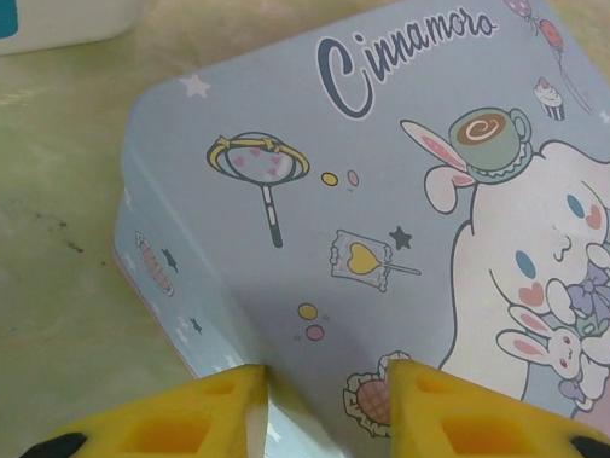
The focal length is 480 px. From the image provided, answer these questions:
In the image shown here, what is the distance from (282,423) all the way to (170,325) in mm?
49

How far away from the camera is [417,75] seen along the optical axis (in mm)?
129

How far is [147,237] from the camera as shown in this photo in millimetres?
109

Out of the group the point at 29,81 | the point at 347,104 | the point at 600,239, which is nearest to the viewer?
the point at 347,104

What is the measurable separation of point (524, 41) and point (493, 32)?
0.048 feet

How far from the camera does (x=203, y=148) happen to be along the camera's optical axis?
0.314 ft

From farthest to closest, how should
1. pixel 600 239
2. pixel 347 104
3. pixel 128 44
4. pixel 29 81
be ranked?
pixel 128 44, pixel 29 81, pixel 600 239, pixel 347 104

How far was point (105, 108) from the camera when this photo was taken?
0.17 meters

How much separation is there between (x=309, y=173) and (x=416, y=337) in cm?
4.2

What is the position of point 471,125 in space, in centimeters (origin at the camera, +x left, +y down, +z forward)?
(-4.7, -2.9, 13.1)

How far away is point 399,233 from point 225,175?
41mm

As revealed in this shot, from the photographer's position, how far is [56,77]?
16.5cm

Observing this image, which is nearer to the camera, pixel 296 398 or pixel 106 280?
pixel 296 398

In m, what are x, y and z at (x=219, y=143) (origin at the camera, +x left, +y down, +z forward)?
(0.018, -0.018, 0.097)

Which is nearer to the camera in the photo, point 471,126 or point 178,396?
point 178,396

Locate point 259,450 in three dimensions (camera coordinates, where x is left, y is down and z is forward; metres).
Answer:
(0.008, 0.040, 0.089)

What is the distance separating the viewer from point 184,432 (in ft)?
0.24

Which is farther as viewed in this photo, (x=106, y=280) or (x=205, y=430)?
(x=106, y=280)

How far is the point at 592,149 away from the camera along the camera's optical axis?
153mm

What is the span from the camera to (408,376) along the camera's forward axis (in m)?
0.08

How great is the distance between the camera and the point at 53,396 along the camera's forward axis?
0.442 ft

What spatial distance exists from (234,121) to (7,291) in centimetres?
9.0
